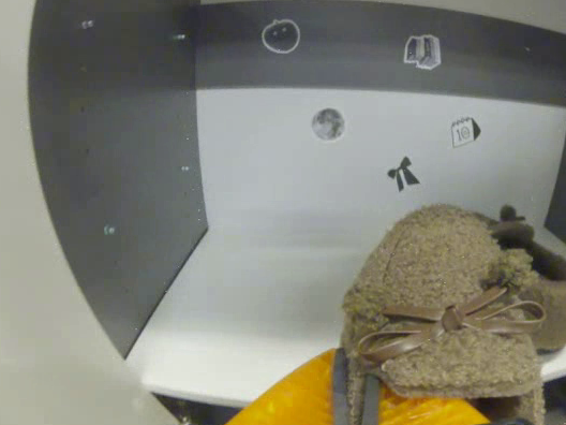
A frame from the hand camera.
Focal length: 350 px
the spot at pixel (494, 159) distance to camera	54.0 cm
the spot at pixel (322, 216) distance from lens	61.5 cm
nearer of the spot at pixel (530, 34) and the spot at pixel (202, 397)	The spot at pixel (202, 397)
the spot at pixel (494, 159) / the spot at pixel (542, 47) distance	26.9 cm
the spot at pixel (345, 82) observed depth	49.6 cm
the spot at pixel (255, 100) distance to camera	51.9 cm
